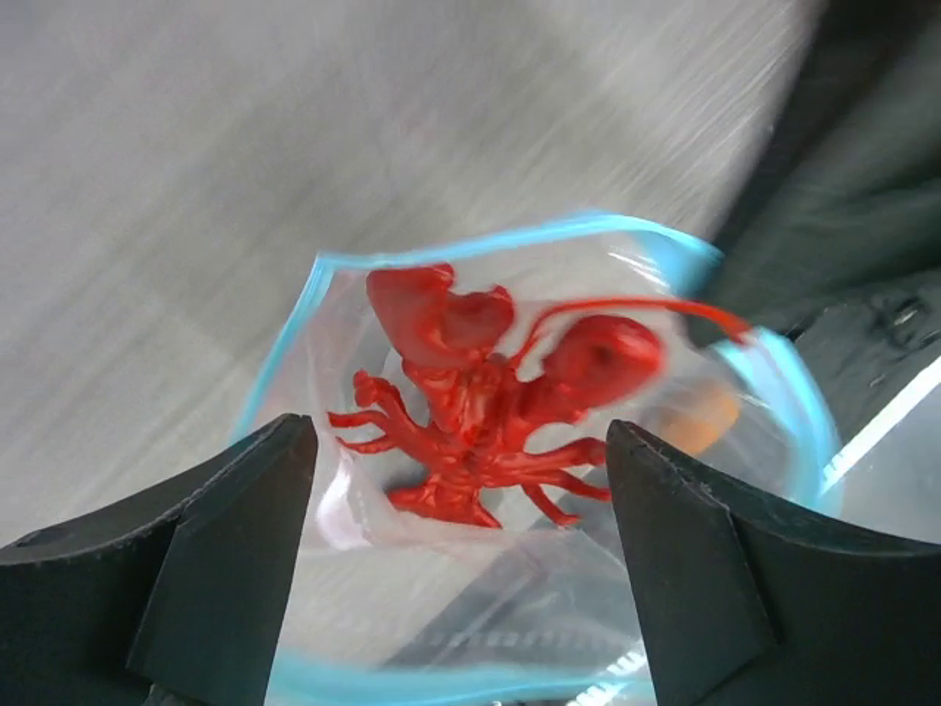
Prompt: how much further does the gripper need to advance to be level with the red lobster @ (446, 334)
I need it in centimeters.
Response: 3.5 cm

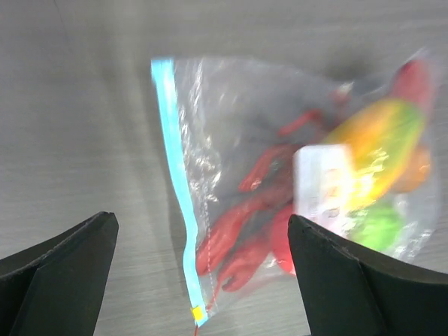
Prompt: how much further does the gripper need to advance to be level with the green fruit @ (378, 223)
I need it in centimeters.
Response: 6.0 cm

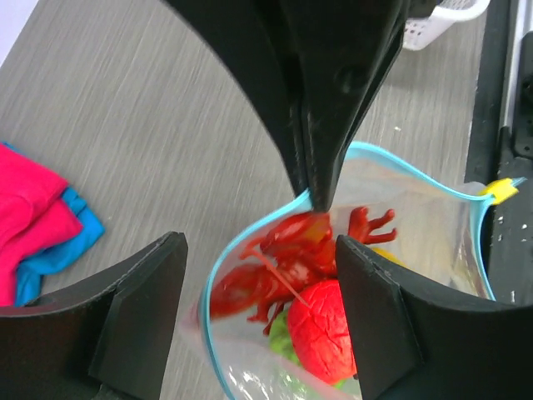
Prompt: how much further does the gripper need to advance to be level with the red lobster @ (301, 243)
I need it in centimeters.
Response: 1.4 cm

